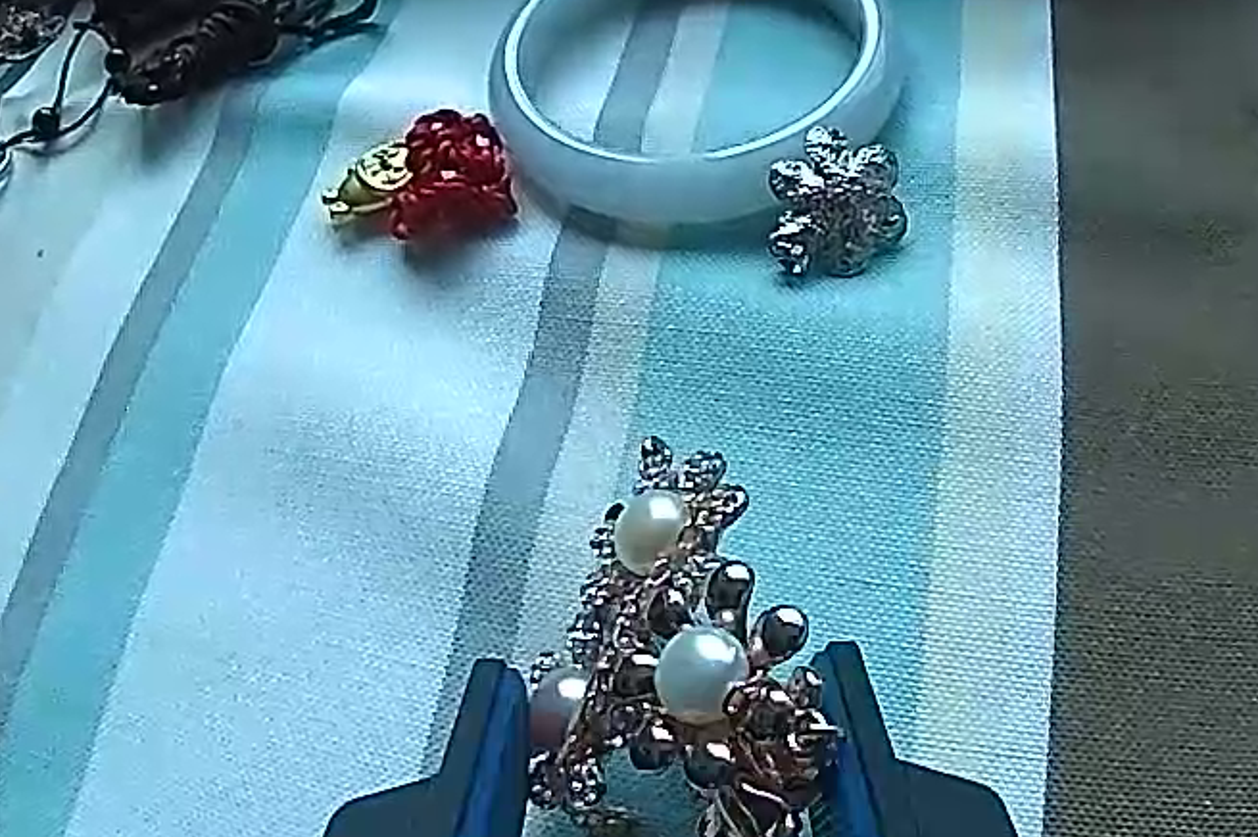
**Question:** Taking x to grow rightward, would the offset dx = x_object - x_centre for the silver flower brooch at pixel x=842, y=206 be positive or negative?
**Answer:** positive

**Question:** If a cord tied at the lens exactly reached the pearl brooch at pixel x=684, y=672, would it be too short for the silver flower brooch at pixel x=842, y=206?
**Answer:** yes

